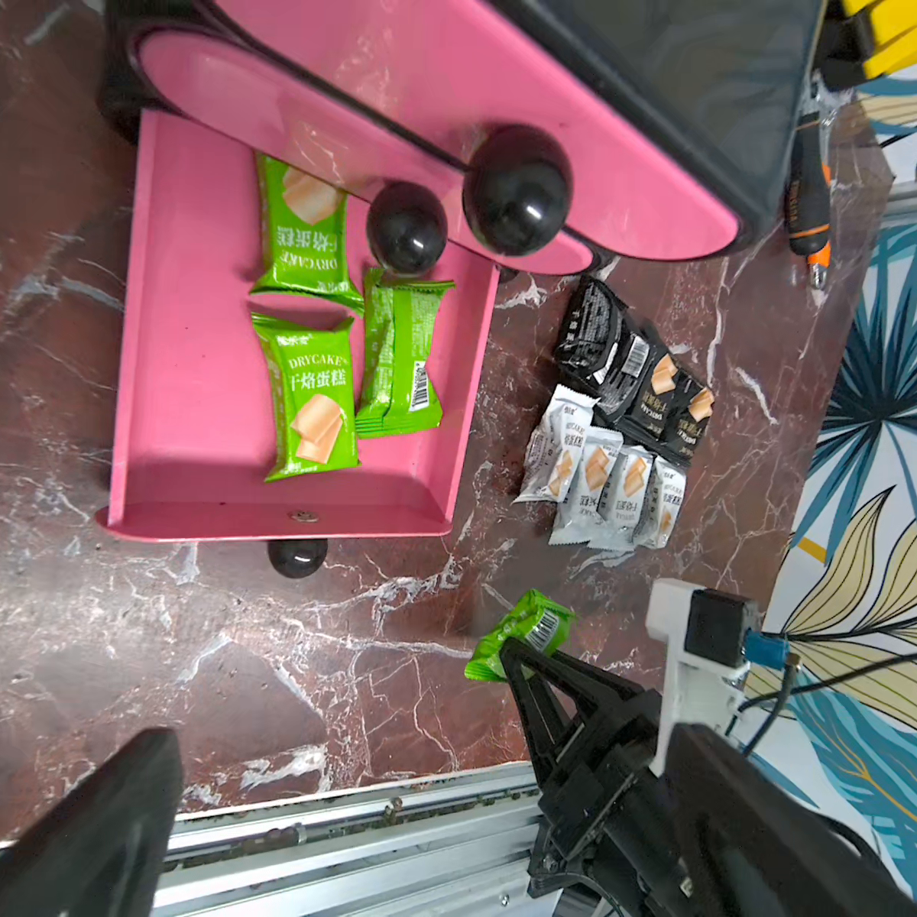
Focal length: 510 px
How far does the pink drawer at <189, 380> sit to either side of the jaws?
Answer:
Looks like 107 mm to the left.
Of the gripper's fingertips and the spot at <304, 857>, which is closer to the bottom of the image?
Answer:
The spot at <304, 857> is closer to the bottom edge than the gripper's fingertips.
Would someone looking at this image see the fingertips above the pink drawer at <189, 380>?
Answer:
Nope.
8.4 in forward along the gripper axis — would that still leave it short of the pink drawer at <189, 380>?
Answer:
nope
